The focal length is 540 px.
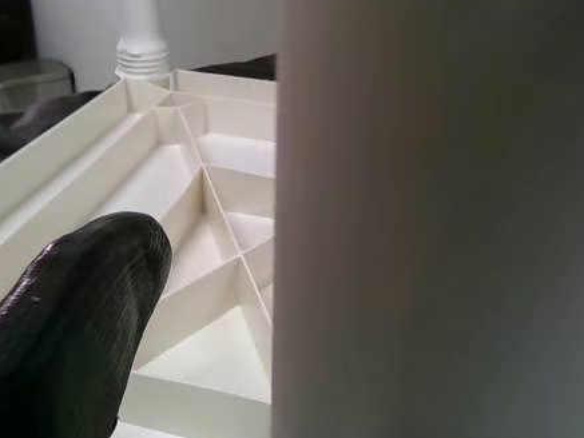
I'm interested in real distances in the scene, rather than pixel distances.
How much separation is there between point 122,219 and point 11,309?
0.095 feet

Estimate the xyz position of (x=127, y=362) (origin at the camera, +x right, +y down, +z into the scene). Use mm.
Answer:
(-25, 21, 82)

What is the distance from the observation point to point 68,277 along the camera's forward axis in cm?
7.2

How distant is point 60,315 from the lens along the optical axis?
67 millimetres

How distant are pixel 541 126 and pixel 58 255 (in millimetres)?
65

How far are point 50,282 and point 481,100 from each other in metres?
0.06

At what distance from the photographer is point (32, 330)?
64mm

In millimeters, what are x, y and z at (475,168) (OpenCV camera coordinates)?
(16, -5, 48)

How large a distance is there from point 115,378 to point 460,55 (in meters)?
0.06

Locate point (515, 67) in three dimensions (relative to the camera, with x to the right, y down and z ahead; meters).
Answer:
(0.018, -0.012, 0.044)

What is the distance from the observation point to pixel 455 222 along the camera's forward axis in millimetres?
49

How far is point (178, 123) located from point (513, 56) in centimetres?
43.2

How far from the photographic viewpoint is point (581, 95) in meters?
0.04

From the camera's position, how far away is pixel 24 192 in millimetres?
345

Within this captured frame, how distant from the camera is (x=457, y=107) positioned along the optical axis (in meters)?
0.06

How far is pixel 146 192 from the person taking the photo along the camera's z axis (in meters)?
0.39

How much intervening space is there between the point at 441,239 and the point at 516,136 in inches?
0.44

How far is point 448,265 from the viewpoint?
1.98 inches
